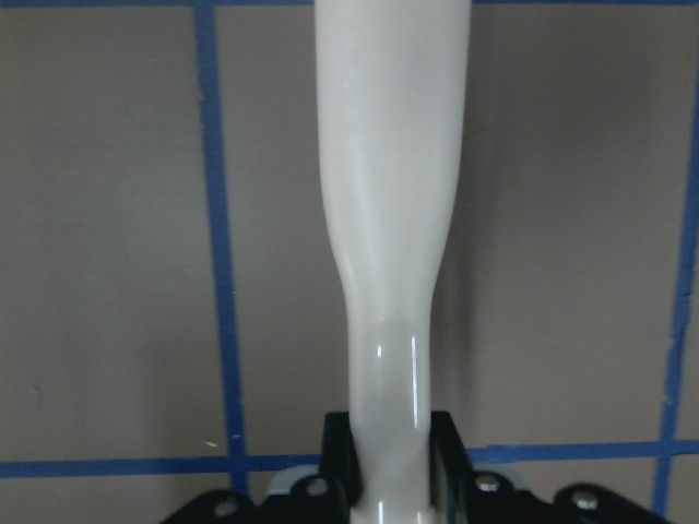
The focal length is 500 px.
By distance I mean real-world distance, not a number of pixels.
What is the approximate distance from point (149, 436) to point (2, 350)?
0.086m

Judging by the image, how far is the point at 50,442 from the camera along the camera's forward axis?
0.268 meters

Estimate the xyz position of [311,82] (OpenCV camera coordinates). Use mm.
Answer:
(-21, -82, 236)

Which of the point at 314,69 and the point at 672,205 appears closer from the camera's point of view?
the point at 314,69

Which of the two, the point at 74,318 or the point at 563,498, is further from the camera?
the point at 74,318

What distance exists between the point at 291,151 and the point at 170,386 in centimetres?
13.8

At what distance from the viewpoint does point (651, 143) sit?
0.818 ft

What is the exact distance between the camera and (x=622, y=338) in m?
0.270

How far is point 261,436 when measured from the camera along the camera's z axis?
0.894ft

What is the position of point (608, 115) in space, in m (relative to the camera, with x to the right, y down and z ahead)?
(0.124, -0.070, 0.246)

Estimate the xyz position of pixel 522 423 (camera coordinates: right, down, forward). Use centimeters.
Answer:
(9.1, 9.0, 27.7)

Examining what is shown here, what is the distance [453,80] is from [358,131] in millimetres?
27

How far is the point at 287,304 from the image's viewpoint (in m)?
0.258

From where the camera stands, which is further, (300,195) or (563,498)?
(300,195)

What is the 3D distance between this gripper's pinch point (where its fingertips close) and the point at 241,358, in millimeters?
125

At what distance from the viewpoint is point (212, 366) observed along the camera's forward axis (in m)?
0.263

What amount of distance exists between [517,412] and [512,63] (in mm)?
181

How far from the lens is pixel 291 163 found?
24.3cm

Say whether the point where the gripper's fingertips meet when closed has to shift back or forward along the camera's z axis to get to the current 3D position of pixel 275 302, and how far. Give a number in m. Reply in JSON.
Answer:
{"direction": "forward", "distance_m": 0.098}

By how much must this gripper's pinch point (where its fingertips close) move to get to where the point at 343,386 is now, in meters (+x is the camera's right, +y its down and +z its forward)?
(-0.017, 0.008, 0.109)

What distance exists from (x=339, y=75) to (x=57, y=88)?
0.564ft

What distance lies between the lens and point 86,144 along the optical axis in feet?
0.777

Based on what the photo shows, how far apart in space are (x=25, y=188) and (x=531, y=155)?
24.5 centimetres

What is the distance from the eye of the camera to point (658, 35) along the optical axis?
24.0 centimetres

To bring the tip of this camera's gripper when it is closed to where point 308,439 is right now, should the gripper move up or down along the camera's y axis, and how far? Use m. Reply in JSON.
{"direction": "down", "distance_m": 0.038}

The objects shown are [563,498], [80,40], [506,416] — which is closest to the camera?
[563,498]

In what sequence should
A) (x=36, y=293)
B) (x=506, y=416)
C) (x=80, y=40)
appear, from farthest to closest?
(x=506, y=416) > (x=36, y=293) > (x=80, y=40)
